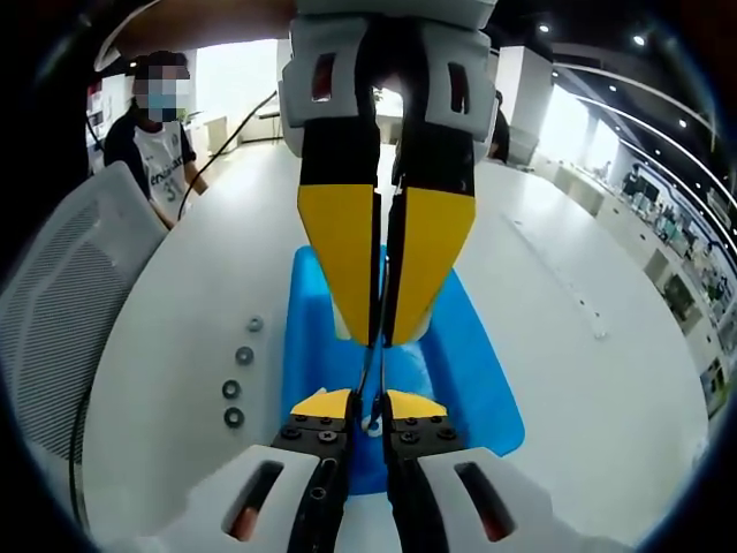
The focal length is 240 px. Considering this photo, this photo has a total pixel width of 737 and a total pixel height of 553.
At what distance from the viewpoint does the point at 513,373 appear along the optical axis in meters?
0.174

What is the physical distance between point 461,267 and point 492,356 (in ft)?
0.520

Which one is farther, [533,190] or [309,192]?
[533,190]

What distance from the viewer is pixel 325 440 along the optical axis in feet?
0.208

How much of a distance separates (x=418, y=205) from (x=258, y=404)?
15.9 centimetres

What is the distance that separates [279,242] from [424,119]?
0.244 metres

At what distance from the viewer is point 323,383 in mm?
157

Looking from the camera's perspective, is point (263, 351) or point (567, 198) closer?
point (263, 351)

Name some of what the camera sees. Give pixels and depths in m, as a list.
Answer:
- tweezers (382, 302): 0.075 m

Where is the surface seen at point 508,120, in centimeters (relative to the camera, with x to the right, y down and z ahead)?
(205.9, -241.2, 262.4)

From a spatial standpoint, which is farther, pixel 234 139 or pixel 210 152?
pixel 234 139

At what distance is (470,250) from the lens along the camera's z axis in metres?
0.298

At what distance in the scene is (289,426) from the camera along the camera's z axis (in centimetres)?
7.0

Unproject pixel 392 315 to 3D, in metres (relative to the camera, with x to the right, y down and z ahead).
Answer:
(0.006, 0.010, 0.071)

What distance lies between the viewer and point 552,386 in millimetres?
162

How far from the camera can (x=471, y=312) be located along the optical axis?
0.152 m

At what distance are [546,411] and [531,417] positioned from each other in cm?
1.9

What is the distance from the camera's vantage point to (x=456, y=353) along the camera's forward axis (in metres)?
0.162
